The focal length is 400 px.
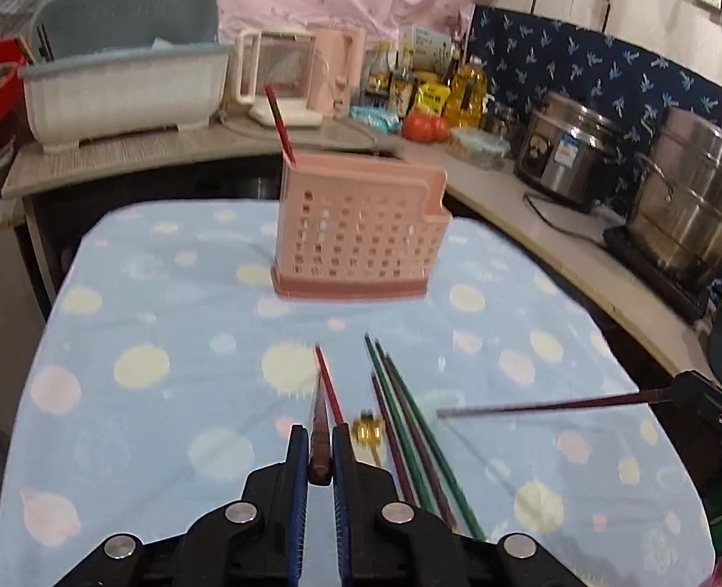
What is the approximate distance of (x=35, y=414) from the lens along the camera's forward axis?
0.222m

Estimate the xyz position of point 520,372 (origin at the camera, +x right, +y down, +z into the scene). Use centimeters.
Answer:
(17.9, 8.3, 41.1)

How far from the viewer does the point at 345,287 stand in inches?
17.23

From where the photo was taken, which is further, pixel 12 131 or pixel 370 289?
pixel 12 131

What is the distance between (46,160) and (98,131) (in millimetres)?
111

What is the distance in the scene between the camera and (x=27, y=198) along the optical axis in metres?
0.474

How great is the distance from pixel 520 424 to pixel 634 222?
62.8 cm

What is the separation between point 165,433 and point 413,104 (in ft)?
3.862

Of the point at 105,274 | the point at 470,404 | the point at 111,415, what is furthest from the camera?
the point at 105,274

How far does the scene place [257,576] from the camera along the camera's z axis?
0.054m

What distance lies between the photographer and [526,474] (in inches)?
11.86

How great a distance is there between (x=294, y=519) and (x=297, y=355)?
0.295m

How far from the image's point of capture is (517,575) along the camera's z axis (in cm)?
5.0

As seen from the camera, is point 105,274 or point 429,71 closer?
point 105,274

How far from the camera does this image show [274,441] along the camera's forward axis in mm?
280

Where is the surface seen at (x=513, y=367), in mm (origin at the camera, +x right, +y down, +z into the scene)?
(172, 79, 414)

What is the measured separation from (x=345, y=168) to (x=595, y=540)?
443 mm

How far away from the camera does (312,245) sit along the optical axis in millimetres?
399

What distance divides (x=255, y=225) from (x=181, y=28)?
1.857 ft

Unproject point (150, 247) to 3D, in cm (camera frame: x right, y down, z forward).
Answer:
(-26.5, -6.4, 45.2)

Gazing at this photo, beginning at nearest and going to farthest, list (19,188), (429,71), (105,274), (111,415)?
1. (111,415)
2. (105,274)
3. (19,188)
4. (429,71)

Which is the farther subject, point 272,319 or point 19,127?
point 19,127

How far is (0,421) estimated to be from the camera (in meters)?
0.632
